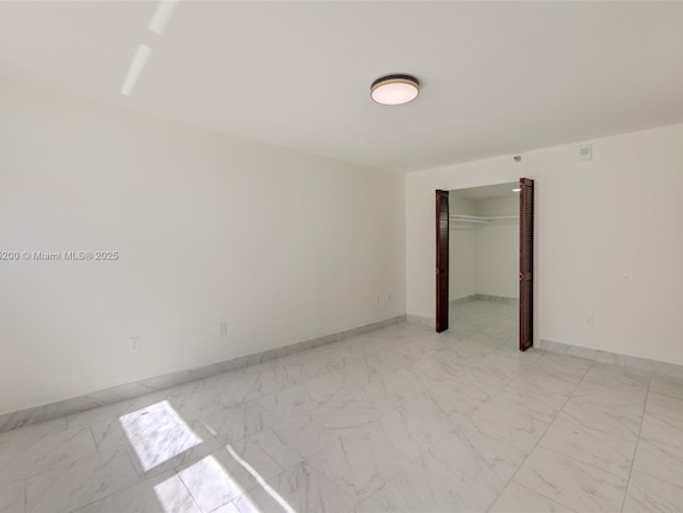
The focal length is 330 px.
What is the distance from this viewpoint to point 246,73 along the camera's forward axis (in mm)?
2196

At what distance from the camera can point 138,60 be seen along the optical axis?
82.0 inches

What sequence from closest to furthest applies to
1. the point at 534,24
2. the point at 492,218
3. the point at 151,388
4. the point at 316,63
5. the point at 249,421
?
the point at 534,24 < the point at 316,63 < the point at 249,421 < the point at 151,388 < the point at 492,218

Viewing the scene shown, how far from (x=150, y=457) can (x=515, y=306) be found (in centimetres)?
641

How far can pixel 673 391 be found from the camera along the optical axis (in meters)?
2.82

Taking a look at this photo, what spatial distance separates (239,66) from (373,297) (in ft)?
11.7

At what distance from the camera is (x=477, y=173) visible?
4525 mm

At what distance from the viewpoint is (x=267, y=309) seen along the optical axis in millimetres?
3745

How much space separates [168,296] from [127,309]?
0.33 meters

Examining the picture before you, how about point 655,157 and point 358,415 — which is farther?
point 655,157

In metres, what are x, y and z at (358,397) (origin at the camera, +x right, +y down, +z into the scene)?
(0.15, 1.22, 2.84)

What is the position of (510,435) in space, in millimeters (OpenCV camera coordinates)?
(1164, 1230, 2226)

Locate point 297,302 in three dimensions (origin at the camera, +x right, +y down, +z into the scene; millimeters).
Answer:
(-539, 559, 4008)

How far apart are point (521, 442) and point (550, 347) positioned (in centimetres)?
223

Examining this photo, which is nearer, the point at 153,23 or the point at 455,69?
the point at 153,23

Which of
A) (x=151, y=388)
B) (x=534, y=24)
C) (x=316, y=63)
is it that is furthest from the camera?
(x=151, y=388)

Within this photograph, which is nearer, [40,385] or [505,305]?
[40,385]

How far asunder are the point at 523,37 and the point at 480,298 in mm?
6328

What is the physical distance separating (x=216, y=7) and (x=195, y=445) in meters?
2.55

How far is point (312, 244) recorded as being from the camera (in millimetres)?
4153

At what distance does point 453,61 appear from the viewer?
2.02 meters

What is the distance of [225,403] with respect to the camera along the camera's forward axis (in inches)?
109

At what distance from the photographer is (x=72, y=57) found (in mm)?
2055
